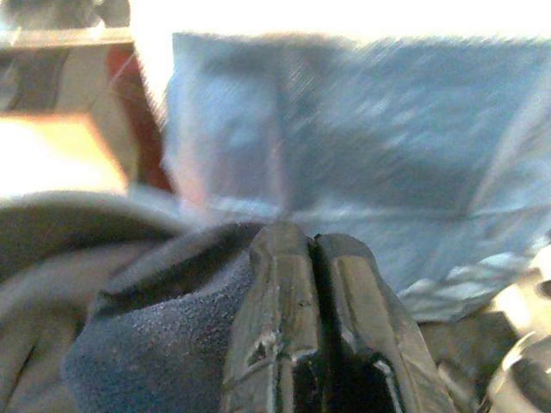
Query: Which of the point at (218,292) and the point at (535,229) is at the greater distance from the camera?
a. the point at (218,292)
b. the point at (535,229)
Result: b
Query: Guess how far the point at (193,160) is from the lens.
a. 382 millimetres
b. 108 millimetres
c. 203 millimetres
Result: a
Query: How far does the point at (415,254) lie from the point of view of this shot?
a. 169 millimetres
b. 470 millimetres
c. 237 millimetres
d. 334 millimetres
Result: b
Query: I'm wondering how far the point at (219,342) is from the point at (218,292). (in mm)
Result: 13 millimetres
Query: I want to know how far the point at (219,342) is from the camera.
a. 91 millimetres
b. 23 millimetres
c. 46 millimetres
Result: a
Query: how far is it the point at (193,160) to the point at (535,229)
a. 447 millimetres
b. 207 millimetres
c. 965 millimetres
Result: a
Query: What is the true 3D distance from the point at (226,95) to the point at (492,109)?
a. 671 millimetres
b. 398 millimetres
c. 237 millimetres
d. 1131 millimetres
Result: c
